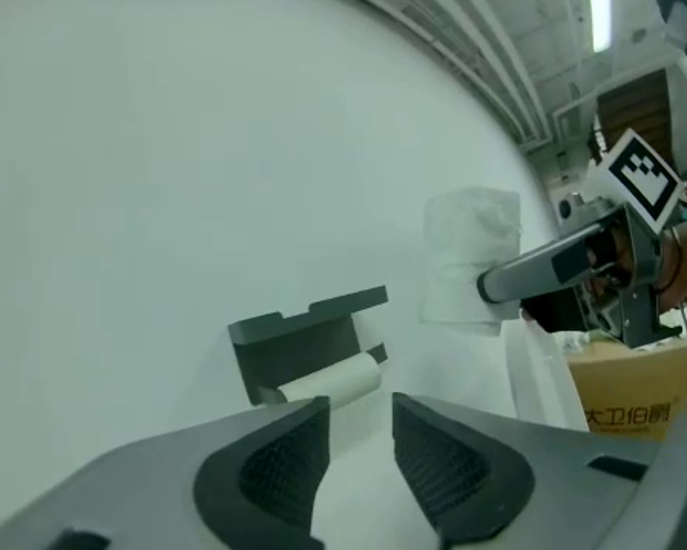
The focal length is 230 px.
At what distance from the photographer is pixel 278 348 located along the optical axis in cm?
26.7

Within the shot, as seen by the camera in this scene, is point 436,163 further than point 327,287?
Yes

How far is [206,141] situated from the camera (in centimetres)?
29.2

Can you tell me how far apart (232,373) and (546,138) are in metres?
4.384

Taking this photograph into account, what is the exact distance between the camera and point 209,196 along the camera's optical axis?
0.919 ft

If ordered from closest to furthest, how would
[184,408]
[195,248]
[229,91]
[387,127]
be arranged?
[184,408], [195,248], [229,91], [387,127]

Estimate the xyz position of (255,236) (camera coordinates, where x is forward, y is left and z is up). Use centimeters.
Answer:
(30.4, 12.0, 5.3)

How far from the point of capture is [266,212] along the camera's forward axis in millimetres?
321

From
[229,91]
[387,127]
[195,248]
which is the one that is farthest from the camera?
[387,127]

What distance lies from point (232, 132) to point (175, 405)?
0.386 meters

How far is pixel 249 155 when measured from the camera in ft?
1.071

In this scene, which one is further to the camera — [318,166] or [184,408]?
[318,166]

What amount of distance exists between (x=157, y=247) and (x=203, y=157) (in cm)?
14.7

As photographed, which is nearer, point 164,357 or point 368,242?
point 164,357

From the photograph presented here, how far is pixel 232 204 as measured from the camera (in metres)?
0.296

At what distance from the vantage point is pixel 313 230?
1.175 feet

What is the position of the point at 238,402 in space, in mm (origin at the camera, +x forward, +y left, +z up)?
(238, 124, -148)

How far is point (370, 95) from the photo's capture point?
0.576m

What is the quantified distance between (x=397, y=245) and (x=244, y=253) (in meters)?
0.290

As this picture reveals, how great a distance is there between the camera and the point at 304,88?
43.5cm

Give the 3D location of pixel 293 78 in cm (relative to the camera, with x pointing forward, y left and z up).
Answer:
(42.4, 11.3, 43.6)

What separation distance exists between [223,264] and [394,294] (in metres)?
0.288

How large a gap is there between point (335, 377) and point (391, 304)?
0.216 metres
